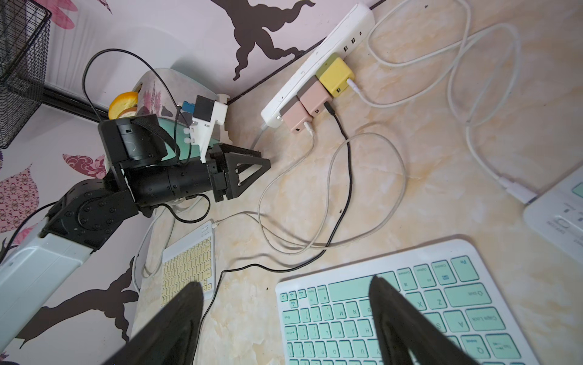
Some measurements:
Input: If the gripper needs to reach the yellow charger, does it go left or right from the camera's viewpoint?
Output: Right.
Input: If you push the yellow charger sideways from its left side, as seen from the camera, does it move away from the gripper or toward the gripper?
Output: Away from the gripper.
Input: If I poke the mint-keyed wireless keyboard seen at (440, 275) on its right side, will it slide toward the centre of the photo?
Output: Yes.
